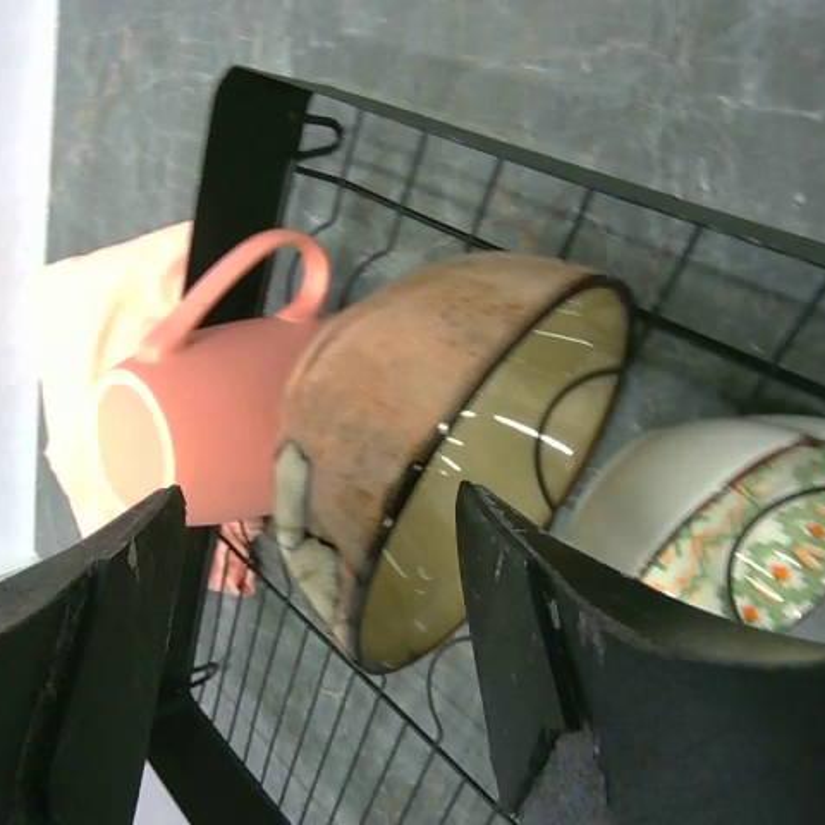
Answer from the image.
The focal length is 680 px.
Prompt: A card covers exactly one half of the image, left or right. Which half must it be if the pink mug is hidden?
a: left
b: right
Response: a: left

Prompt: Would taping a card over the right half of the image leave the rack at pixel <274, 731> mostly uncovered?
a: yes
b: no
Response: a: yes

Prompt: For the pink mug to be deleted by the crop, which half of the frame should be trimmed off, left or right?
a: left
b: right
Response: a: left

